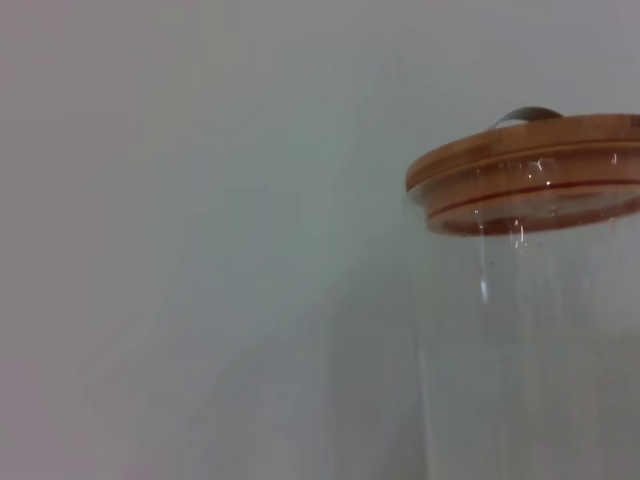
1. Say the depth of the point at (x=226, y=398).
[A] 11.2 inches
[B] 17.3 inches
[B]
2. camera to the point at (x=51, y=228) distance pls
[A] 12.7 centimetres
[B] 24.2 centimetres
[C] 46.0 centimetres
[C]
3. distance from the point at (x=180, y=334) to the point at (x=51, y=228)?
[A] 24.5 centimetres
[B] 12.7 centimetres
[B]
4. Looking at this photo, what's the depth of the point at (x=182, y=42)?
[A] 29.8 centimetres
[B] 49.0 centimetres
[B]
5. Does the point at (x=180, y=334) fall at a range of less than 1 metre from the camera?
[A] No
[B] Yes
[B]
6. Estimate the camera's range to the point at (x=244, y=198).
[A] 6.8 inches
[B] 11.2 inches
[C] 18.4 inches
[C]
